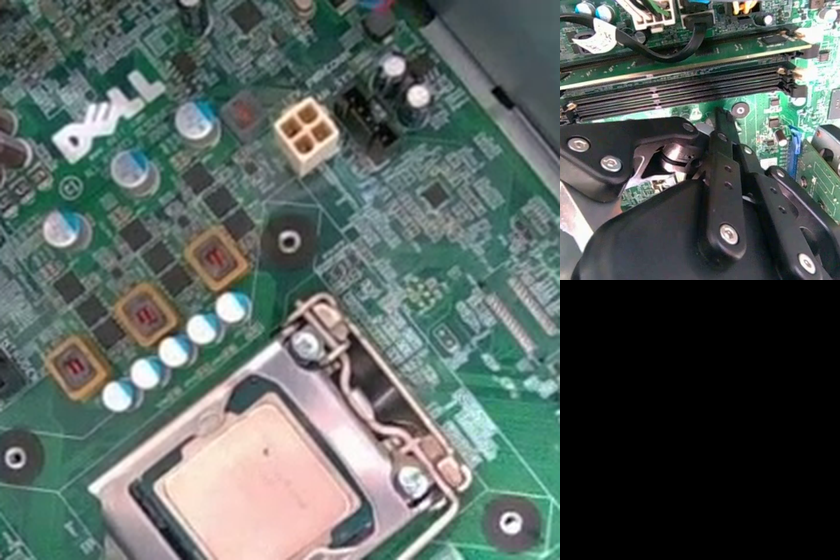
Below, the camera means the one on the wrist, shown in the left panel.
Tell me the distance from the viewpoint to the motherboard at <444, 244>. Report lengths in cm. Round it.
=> About 17 cm.
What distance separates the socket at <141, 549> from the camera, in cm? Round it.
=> About 16 cm.
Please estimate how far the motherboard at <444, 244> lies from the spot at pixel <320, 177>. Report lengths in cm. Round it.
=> About 3 cm.
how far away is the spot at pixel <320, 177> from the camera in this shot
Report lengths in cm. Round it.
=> About 17 cm.
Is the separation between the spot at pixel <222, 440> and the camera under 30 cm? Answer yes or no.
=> Yes.
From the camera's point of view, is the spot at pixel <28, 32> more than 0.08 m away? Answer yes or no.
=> Yes.
